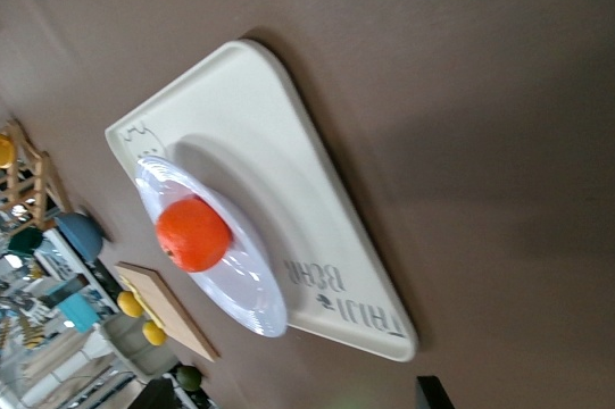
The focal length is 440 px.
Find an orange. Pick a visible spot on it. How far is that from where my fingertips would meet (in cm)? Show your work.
Where the fingertips would meet: at (296, 385), depth ≈ 16.4 cm
Orange: at (192, 234), depth ≈ 42.3 cm
Forward = object depth − fingertip depth = 42.3 − 16.4 = 25.9 cm
Right of the fingertips ≈ -11.7 cm
Down from the fingertips ≈ -5.1 cm
Distance = √(forward² + right² + down²) = √(25.9² + (-11.7)² + (-5.1)²) = 28.9 cm
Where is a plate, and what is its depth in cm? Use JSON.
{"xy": [240, 283], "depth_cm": 52.1}
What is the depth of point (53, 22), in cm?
47.5
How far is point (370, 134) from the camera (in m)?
0.248
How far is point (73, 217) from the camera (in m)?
1.016
